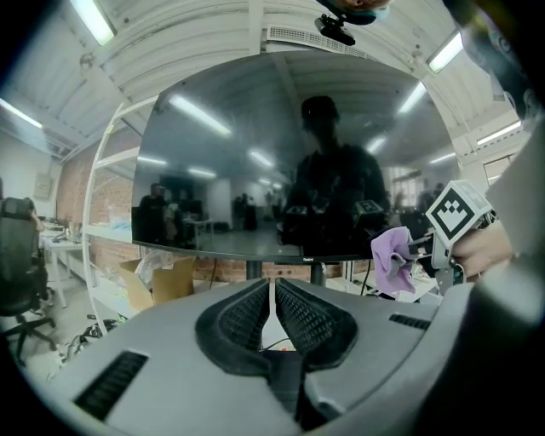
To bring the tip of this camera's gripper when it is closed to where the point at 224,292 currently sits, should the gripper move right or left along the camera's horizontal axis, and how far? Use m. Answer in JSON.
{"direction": "left", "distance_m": 0.040}

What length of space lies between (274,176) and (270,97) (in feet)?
0.780

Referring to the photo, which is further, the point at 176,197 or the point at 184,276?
the point at 184,276

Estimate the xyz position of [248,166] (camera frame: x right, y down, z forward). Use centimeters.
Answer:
(-5.5, -11.5, 29.0)

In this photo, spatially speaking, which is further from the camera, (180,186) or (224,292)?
(180,186)

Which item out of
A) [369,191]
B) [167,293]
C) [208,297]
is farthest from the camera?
[167,293]

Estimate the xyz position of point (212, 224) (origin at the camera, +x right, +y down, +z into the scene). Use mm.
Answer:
(-149, 23, 306)

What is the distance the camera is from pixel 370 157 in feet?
0.806

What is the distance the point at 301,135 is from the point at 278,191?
14.4 centimetres

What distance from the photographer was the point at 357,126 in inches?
9.73

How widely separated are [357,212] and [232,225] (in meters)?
0.287

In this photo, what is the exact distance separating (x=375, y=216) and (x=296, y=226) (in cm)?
18.8

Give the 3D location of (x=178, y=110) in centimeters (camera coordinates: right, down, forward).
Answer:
(-34.0, -38.4, 32.7)

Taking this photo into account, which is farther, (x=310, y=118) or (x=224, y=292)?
(x=310, y=118)

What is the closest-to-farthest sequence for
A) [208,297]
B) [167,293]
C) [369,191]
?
[208,297]
[369,191]
[167,293]

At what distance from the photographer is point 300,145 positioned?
0.889 ft

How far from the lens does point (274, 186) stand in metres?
0.282

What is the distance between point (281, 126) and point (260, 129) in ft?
0.175

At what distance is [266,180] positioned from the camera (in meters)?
0.284

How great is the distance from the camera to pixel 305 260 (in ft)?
0.891

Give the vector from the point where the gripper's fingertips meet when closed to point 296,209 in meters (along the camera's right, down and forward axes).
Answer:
(0.046, -0.065, 0.165)

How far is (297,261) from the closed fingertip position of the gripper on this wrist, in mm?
178

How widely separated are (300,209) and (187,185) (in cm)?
30.7

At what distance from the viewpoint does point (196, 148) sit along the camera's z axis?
313 millimetres

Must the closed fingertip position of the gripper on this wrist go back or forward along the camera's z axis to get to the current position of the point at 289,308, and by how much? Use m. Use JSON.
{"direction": "back", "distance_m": 0.026}

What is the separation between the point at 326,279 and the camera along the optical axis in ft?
3.525

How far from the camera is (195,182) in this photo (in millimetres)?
313
